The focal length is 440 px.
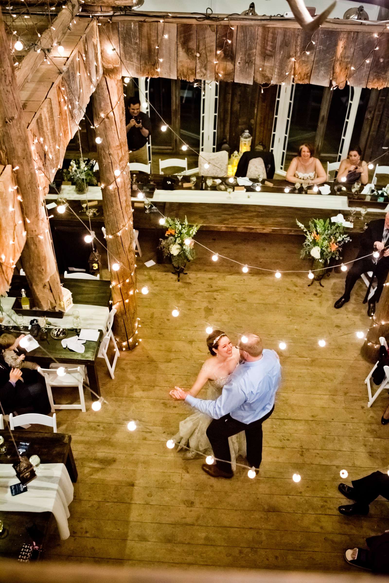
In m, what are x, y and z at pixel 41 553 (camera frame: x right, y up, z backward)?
(-1.02, -1.75, -2.97)

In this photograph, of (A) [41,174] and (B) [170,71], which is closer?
(A) [41,174]

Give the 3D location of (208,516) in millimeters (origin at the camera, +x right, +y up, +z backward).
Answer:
(116, -1839, -3633)

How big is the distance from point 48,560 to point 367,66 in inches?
178

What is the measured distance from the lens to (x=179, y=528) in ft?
11.6

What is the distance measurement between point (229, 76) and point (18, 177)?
2.15 meters

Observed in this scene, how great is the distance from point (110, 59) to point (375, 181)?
14.9ft

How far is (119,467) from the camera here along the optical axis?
3945 millimetres

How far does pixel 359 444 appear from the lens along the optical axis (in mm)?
4168

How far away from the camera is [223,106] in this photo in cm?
758

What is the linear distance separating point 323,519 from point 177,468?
4.20ft

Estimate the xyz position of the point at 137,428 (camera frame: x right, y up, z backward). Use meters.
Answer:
(-0.54, -1.31, -4.24)

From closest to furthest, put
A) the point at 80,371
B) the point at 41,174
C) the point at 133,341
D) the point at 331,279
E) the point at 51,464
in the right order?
the point at 41,174 → the point at 51,464 → the point at 80,371 → the point at 133,341 → the point at 331,279

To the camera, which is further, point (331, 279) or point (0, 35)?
point (331, 279)

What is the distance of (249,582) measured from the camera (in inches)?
20.4

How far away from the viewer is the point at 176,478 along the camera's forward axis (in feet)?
12.7

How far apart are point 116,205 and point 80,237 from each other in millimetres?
1453

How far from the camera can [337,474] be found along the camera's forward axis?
3.94 meters

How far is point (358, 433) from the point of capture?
14.0ft

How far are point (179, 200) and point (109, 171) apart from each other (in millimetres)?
2102

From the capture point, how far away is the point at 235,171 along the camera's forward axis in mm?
7293

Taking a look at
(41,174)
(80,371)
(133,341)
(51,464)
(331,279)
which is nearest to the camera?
(41,174)

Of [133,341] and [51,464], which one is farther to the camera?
[133,341]
